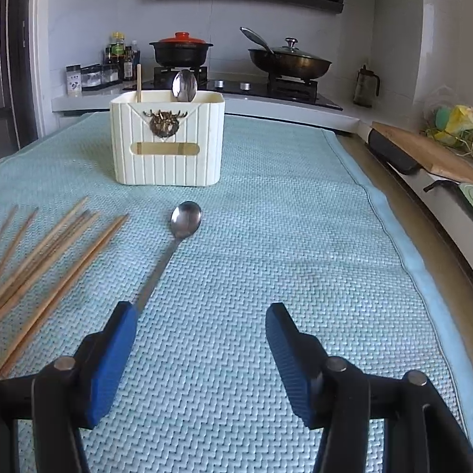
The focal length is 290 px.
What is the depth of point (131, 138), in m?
0.38
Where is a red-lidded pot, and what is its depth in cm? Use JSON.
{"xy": [181, 47], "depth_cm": 91.2}
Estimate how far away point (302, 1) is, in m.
0.90
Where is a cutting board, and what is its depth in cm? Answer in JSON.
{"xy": [435, 153], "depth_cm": 43.9}
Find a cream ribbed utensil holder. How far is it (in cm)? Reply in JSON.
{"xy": [167, 144], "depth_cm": 38.4}
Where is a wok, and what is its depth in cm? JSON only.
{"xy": [289, 61], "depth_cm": 82.7}
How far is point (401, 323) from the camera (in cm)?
21.5
